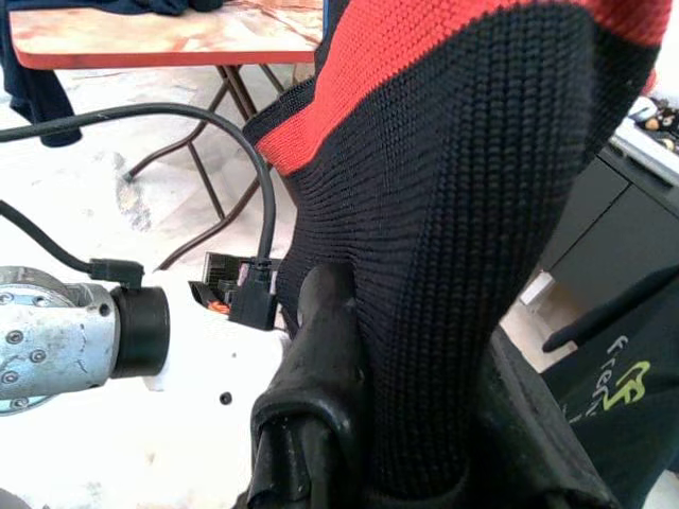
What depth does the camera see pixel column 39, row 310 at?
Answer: Around 19.2 centimetres.
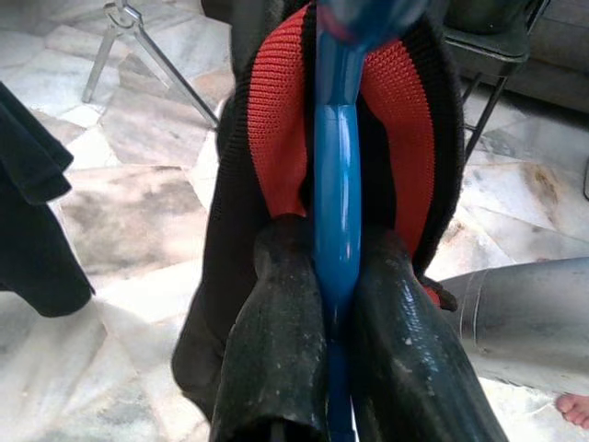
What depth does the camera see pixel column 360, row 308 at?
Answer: Around 6.9 centimetres.
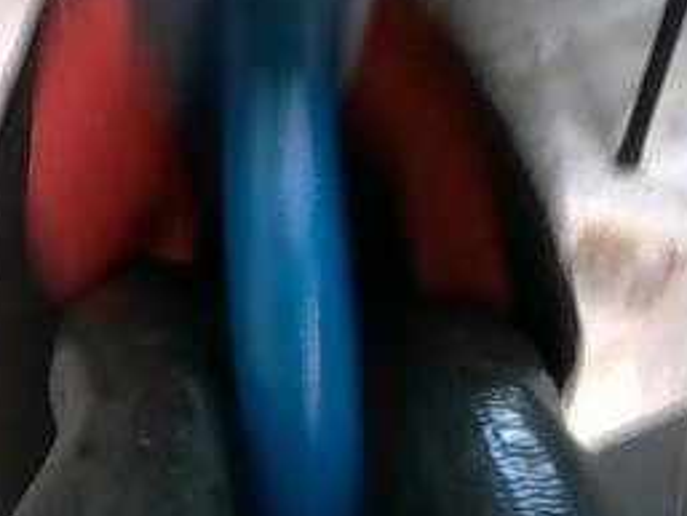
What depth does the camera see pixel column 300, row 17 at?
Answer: Around 7.2 centimetres.
